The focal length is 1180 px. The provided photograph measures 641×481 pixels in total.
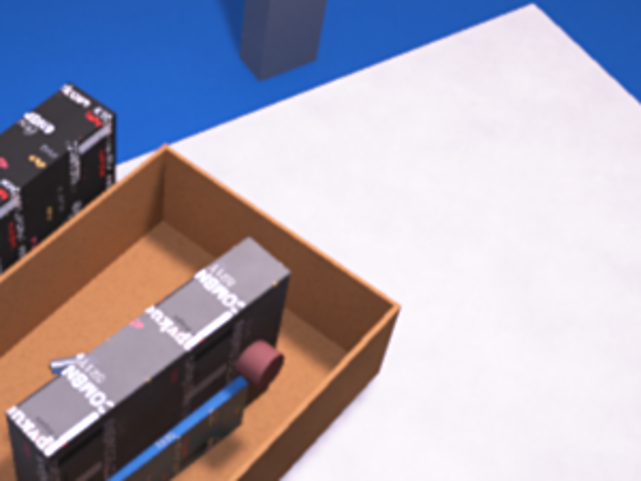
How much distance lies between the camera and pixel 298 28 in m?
2.300

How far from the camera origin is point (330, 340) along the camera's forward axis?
4.032ft

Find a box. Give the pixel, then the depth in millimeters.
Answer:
(139, 388), 936 millimeters

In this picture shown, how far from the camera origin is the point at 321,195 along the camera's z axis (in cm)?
135.7

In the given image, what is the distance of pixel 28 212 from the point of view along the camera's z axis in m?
1.077

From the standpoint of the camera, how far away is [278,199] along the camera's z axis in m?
1.345

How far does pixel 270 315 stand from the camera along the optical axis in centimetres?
105.4

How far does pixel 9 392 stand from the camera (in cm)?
113.9

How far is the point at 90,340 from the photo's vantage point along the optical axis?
1.189 metres
